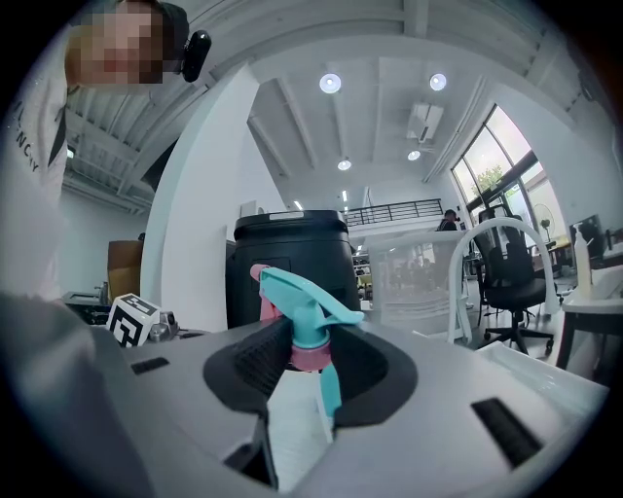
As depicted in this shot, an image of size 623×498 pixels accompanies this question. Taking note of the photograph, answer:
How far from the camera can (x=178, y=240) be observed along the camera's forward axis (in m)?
0.335

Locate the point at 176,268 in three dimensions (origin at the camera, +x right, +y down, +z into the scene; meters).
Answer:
(-0.372, 0.061, 0.320)

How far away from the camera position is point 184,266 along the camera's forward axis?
1.134 feet

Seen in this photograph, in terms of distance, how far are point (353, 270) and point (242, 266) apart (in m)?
0.462

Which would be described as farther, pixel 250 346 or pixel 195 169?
pixel 195 169

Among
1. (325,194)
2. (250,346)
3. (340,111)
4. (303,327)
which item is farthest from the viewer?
(325,194)

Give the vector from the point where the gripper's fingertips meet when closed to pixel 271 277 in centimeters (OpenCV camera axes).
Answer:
(-2.4, -2.9, 0.2)

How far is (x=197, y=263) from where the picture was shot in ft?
1.284

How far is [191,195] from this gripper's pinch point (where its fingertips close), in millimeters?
519

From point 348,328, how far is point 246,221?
1.783ft

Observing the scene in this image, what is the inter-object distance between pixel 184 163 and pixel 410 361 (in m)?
0.626

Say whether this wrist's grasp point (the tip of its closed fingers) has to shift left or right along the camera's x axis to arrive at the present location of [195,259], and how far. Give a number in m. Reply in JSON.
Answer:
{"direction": "left", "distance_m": 0.353}

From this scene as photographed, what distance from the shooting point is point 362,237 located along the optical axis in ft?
18.853

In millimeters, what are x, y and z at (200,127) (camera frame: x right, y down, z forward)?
(-428, -459, 389)

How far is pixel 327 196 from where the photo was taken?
6253mm

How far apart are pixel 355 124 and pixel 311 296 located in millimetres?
5564

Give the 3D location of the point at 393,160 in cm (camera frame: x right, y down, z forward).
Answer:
(336.5, -355.1, 501.9)

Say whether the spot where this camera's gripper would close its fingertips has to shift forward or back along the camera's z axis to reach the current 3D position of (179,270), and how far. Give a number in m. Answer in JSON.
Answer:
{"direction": "forward", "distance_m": 0.222}

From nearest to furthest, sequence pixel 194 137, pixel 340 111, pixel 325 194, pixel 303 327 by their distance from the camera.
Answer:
pixel 303 327
pixel 194 137
pixel 340 111
pixel 325 194

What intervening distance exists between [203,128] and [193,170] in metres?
0.205

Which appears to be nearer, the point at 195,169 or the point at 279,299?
the point at 279,299

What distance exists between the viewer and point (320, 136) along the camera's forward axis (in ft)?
14.382

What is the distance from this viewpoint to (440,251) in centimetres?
50.0

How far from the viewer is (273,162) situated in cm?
535.4

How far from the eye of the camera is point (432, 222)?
15.963ft

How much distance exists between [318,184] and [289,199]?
4.886 ft

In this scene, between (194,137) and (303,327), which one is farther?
(194,137)
